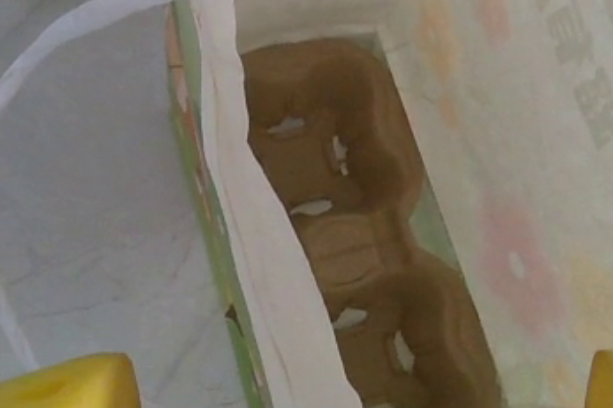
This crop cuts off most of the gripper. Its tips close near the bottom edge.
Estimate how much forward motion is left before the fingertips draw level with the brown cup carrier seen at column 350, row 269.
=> 204 millimeters ahead.
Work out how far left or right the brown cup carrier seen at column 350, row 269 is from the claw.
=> Estimate: 3 millimeters to the left.
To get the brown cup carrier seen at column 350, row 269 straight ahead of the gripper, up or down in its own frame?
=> You'd move down.
